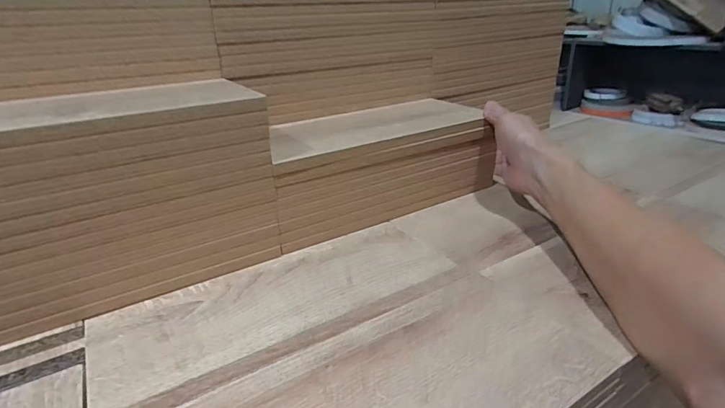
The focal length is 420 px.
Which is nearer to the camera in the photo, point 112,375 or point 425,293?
point 112,375

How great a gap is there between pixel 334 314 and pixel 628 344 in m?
0.21

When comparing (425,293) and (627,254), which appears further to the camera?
(425,293)

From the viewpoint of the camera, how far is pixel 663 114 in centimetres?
230.0

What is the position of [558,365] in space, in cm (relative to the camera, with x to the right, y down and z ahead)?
(12.9, 10.6, 27.9)

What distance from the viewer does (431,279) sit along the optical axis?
14.87 inches

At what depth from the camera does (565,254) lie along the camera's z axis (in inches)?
15.92

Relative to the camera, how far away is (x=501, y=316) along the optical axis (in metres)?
0.32

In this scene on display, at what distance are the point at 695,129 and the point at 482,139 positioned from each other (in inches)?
90.29

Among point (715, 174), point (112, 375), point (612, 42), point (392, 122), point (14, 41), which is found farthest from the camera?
point (612, 42)

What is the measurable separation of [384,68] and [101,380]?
469 millimetres

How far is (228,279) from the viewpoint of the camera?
0.39 m

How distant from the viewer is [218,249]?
0.39 metres

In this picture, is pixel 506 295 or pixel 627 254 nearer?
pixel 627 254

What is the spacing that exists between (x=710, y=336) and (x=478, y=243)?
21.6cm

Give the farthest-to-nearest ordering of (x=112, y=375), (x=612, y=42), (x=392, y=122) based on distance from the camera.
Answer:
(x=612, y=42) > (x=392, y=122) > (x=112, y=375)

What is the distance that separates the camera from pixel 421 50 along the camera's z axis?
60.1 cm

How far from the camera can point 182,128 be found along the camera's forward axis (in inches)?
13.18

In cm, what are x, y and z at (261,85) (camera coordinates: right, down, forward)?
(-11.7, -13.6, 48.6)

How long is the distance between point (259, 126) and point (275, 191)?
6.5 cm

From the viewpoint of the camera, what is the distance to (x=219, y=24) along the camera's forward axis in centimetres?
44.5

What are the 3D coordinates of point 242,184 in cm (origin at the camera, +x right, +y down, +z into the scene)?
(-10.8, -1.8, 38.1)

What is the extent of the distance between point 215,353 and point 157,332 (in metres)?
0.06
